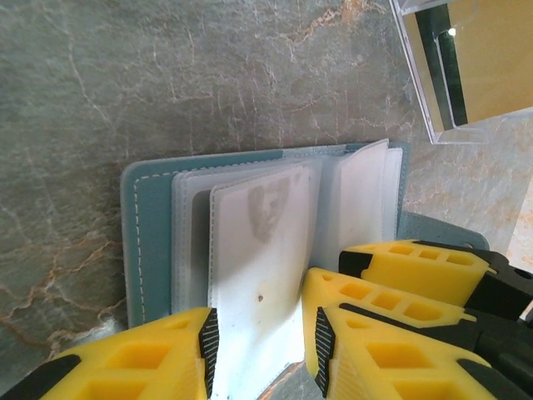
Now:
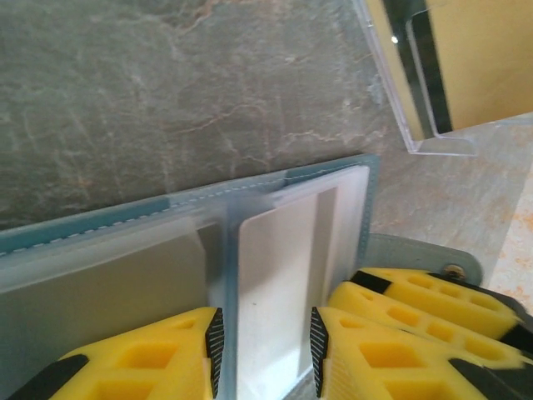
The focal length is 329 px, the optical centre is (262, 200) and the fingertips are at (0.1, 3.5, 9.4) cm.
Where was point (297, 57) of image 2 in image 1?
[359, 62]
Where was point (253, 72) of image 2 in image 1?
[333, 72]
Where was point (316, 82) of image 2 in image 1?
[369, 81]
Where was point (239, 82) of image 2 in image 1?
[324, 78]
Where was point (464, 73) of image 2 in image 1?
[477, 76]
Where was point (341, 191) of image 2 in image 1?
[385, 164]
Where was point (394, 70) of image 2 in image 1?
[422, 73]
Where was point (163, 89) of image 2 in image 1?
[284, 81]
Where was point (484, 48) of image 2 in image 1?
[493, 57]
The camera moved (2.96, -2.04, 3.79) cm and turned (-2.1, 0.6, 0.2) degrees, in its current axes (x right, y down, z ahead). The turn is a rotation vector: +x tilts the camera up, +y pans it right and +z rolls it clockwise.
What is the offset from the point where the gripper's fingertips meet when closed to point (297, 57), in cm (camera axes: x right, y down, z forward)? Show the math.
Same point in image 1: (359, 62)
Lens distortion: small
With the camera's turn undone = (359, 62) rotated by (2.1, -0.6, -0.2) degrees = (356, 48)
Parallax in x = 356 - 297 = 59 px
Pixels from centre = 356 - 262 = 94 px
Depth = (focal length * move right - pixels from centre * move ahead) / parallax = (329 * 2.96 - 94 * 3.79) / 59 = (973.84 - 356.26) / 59 = 617.58 / 59 = 10.5 cm
Right of the camera = (x - centre x) * depth / focal length = (297 - 262) * 10.5 / 329 = 1.1 cm
Down from the camera = (y - centre y) * depth / focal length = (57 - 200) * 10.5 / 329 = -4.6 cm
Offset = (right, down, depth) - fingertips = (1.1, -4.6, 10.5) - (0.1, 3.5, 9.4) = (1.0, -8.1, 1.1) cm
Would the fingertips close on that exact spot? no
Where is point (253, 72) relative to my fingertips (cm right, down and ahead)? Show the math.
Same point in image 1: (333, 72)
Lens distortion: small
With the camera's turn undone = (333, 72) rotated by (2.1, -0.6, -0.2) degrees = (330, 58)
Parallax in x = 330 - 253 = 77 px
Pixels from centre = 330 - 262 = 68 px
Depth = (focal length * move right - pixels from centre * move ahead) / parallax = (329 * 2.96 - 68 * 3.79) / 77 = (973.84 - 257.72) / 77 = 716.12 / 77 = 9.3 cm
Right of the camera = (x - centre x) * depth / focal length = (253 - 262) * 9.3 / 329 = -0.3 cm
Down from the camera = (y - centre y) * depth / focal length = (72 - 200) * 9.3 / 329 = -3.6 cm
Offset = (right, down, depth) - fingertips = (-0.3, -3.6, 9.3) - (0.1, 3.5, 9.4) = (-0.4, -7.1, -0.1) cm
Would the fingertips close on that exact spot? no
